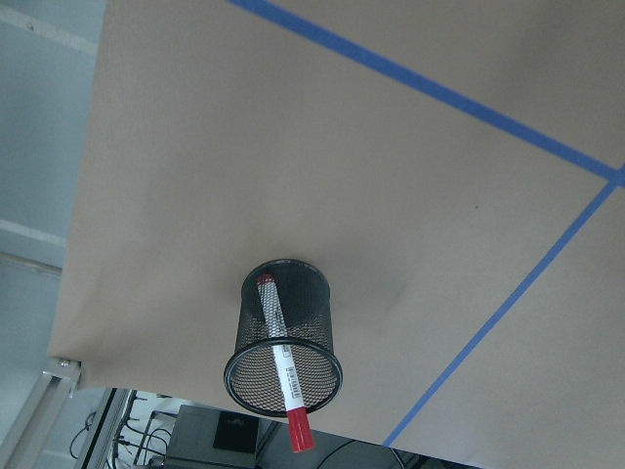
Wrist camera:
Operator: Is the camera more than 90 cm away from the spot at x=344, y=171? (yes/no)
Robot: No.
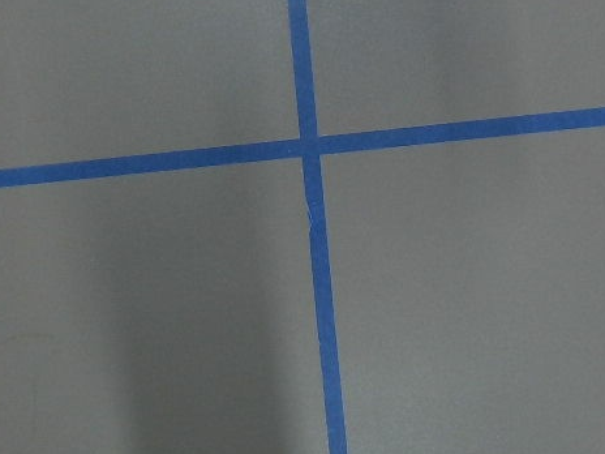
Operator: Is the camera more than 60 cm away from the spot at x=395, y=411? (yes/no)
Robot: No.
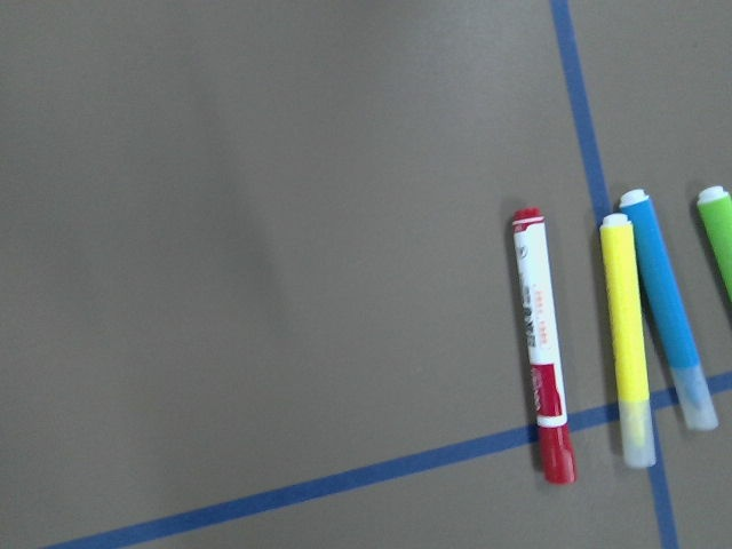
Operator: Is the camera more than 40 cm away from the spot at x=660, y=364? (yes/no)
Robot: No.
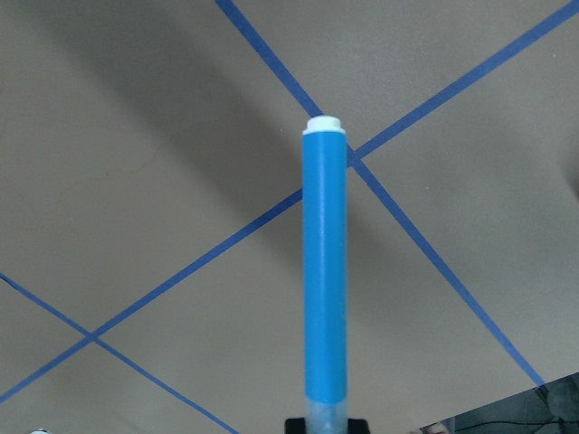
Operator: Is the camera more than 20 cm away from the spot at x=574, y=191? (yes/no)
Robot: Yes.
